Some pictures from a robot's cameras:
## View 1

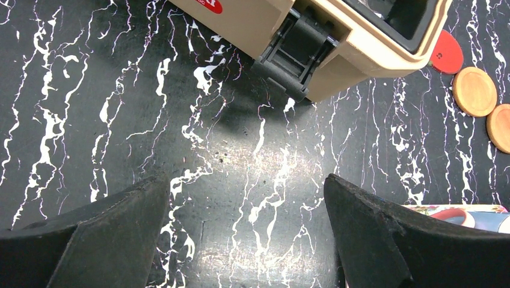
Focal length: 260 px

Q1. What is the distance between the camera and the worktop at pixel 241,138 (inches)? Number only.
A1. 14

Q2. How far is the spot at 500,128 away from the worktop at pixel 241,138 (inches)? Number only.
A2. 18

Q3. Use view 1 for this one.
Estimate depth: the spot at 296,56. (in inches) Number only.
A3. 9

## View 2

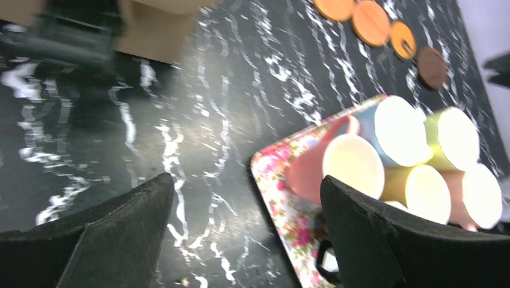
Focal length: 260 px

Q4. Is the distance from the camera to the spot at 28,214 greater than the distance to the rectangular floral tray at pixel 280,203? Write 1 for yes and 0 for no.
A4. 0

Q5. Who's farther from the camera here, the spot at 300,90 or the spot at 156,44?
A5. spot at 300,90

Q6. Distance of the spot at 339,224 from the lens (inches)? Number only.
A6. 5

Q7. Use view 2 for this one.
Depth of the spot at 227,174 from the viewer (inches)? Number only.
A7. 13

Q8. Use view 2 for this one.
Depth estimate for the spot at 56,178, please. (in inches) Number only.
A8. 11

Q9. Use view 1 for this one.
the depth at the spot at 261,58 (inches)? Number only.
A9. 8

